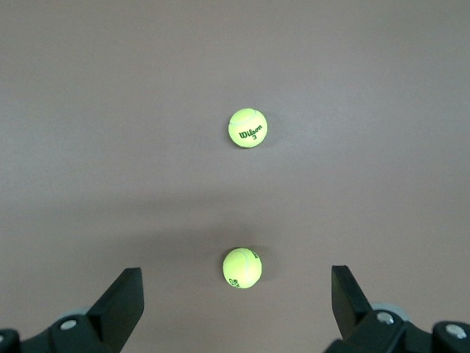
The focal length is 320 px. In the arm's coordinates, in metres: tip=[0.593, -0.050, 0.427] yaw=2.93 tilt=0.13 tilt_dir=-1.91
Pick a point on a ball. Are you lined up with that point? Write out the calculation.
Ball: at (248, 124)
Spot straight below the gripper: (246, 191)
Error right in the picture ≈ 0.005 m
Error up in the picture ≈ 0.117 m
Picture right, in the arm's axes = (cos(yaw), sin(yaw)) = (cos(2.93), sin(2.93)) = (-0.978, 0.210)
Picture up, in the arm's axes = (-sin(yaw), cos(yaw)) = (-0.210, -0.978)
Move = error right × picture right + error up × picture up = 0.005 × (-0.978, 0.210) + 0.117 × (-0.210, -0.978) = (-0.029, -0.113) m
Target = tip + move = (0.593, -0.050) + (-0.029, -0.113) = (0.564, -0.163) m
Distance to move = √((-0.029)² + (-0.113)²) = 0.117 m
Lined up (within 0.02 m)? 0.117 ≥ 0.02, so no
